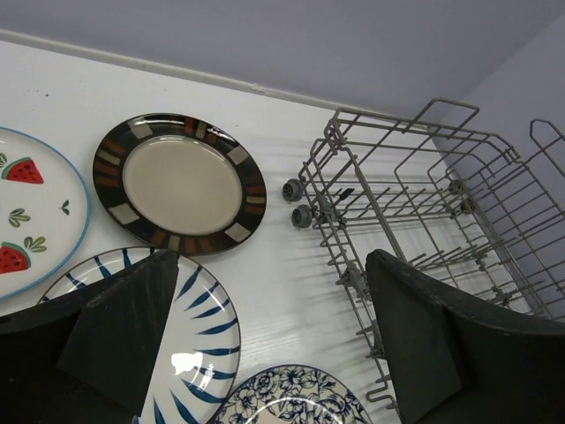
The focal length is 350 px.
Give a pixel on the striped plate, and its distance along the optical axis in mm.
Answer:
[199,327], 378 mm

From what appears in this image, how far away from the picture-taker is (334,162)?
0.655 metres

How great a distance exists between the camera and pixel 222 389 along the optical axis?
0.354 m

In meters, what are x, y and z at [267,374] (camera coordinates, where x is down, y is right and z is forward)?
(0.170, -0.020, 0.373)

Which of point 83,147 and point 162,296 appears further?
point 83,147

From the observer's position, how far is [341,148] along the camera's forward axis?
1.419ft

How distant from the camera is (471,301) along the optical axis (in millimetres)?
86

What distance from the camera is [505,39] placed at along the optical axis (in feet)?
2.491

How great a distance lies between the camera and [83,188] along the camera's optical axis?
1.294 ft

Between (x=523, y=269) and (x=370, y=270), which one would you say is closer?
(x=370, y=270)

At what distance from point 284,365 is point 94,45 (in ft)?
1.801

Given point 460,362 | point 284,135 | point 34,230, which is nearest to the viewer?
point 460,362

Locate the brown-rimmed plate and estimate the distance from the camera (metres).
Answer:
(181, 183), 0.468 metres

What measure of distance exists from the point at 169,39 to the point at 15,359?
0.609 meters

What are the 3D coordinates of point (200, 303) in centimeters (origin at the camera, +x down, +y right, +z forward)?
(9.8, -9.6, 39.1)

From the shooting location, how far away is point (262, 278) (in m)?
0.452

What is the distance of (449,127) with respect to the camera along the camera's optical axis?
63.9cm

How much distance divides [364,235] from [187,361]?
13.81 inches

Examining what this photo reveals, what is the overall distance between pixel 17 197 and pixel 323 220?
355mm
